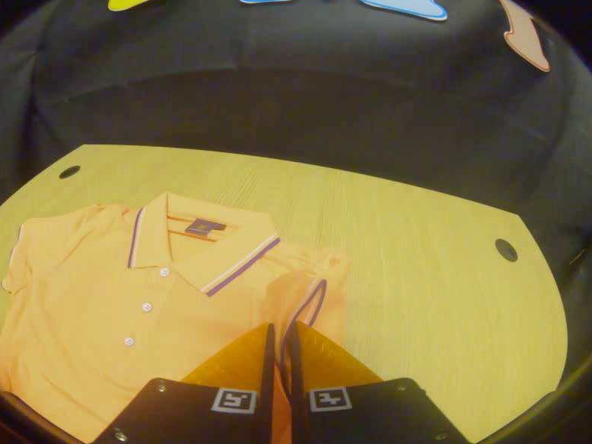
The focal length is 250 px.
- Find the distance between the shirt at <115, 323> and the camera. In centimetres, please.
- About 15.7 cm.
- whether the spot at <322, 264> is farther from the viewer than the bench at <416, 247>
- No.
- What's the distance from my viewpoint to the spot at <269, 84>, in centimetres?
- About 34.2 cm.
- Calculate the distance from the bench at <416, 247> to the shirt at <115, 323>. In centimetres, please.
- About 34.9 cm.
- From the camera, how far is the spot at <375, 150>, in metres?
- About 0.387 m.
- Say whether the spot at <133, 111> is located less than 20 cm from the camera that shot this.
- No.
